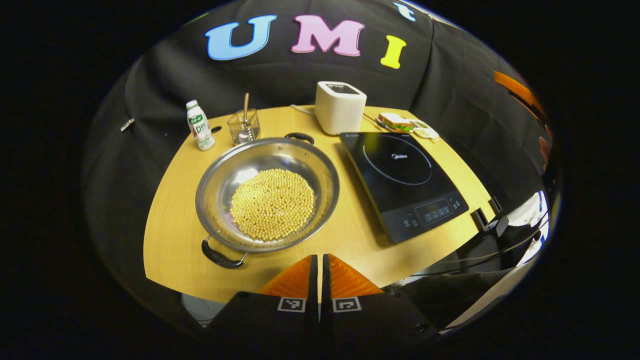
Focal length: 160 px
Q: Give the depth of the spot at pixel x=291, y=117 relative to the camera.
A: around 61.9 centimeters
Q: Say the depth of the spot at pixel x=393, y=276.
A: around 23.4 centimeters
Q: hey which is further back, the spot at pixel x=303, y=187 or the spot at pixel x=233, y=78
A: the spot at pixel x=233, y=78
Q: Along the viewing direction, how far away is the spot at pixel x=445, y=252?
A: around 25.8 centimeters
